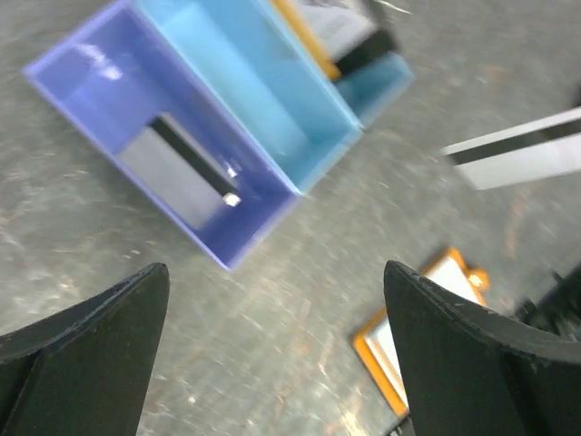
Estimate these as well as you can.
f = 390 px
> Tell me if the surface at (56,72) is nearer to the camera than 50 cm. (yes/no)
yes
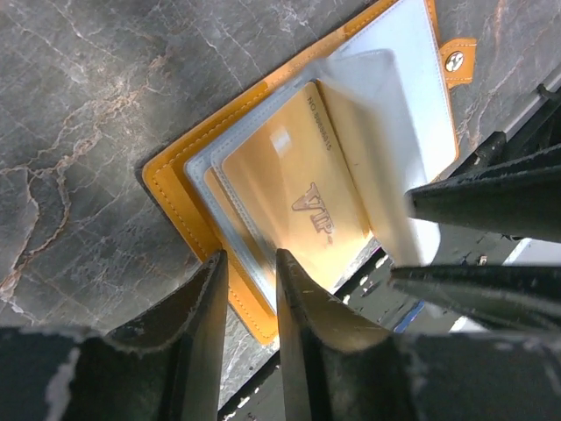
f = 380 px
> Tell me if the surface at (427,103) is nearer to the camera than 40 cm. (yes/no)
yes
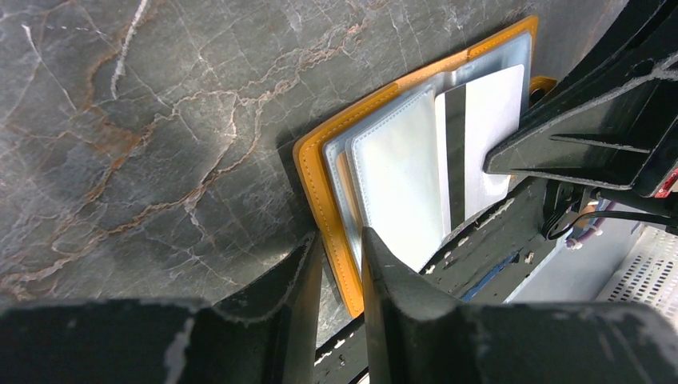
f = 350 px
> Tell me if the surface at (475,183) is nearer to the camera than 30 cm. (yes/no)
yes
